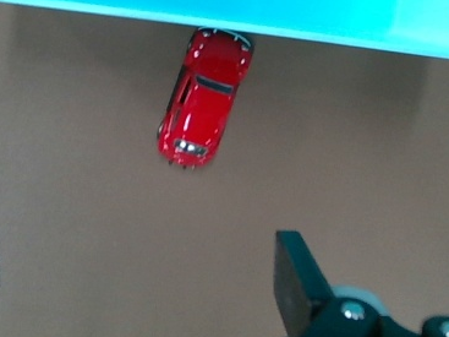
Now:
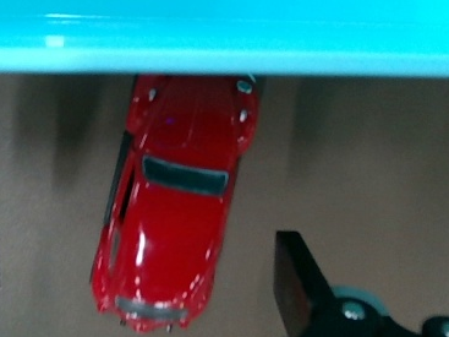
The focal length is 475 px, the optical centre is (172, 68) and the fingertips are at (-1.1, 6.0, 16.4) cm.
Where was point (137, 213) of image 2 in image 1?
[189, 100]
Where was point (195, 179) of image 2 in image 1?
[218, 87]
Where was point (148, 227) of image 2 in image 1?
[195, 106]
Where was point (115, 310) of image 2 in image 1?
[168, 149]
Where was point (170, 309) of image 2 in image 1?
[199, 149]
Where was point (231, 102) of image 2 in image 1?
[238, 54]
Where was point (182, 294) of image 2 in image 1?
[206, 142]
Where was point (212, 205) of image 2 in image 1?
[225, 99]
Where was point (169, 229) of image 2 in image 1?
[204, 108]
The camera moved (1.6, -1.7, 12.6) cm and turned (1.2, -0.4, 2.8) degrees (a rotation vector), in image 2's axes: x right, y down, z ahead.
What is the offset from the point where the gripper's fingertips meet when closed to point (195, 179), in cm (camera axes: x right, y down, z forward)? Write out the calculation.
In image 1: (218, 87)
Lens distortion: small
Without the rotation = (218, 87) rotated by (-1.2, 0.4, -2.8) degrees = (223, 95)
Shift in y = 95 - 179 = -84 px
Pixels from centre = 95 - 68 = 27 px
Depth = (focal length * move down - pixels from centre * move ahead) / shift = (475 * (-1.7) - 27 * 12.6) / (-84) = (-807.5 - 340.2) / (-84) = -1147.7 / (-84) = 13.7 cm
Right of the camera = (x - centre x) * depth / focal length = (195 - 172) * 13.7 / 475 = 0.7 cm
Down from the camera = (y - centre y) * depth / focal length = (179 - 68) * 13.7 / 475 = 3.2 cm
Offset = (right, down, depth) - fingertips = (0.7, 3.2, 13.7) - (-1.1, 6.0, 16.4) = (1.8, -2.8, -2.7) cm
Would the fingertips close on that exact spot? no
